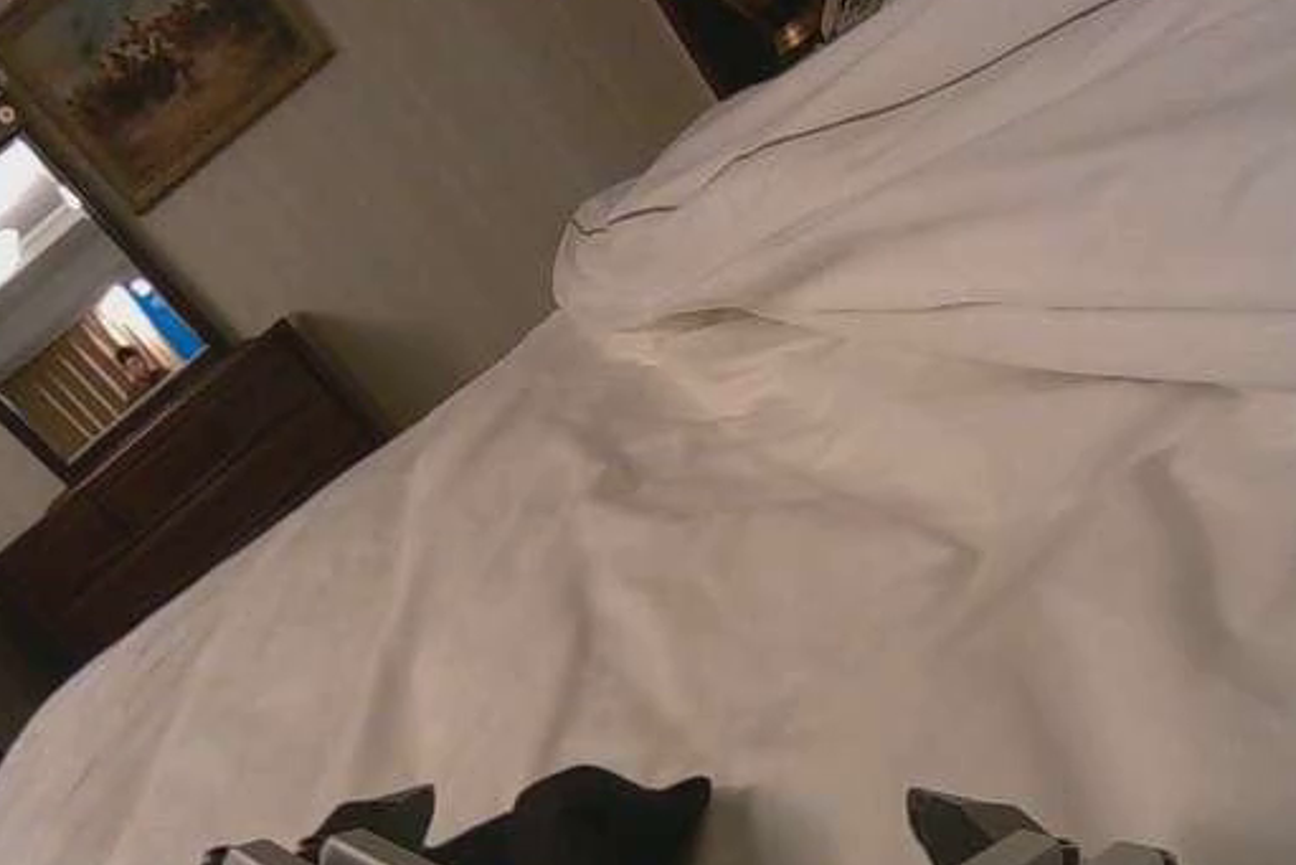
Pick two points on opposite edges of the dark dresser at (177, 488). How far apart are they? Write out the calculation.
Real size: about 112.5 cm
Opposite edges: (10, 614), (329, 376)
Size in the image = sqrt((329 - 10)^2 + (614 - 376)^2) = 398 px
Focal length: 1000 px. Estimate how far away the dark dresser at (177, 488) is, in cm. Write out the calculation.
Depth = focal length * real size / size in the image = 1000 * 112.5 / 398 = 282.7 cm
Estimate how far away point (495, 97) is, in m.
3.114
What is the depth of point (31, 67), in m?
2.810
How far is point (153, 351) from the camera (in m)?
3.082
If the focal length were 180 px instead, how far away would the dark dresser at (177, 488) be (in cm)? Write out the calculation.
Depth = focal length * real size / size in the image = 180 * 112.5 / 398 = 50.9 cm
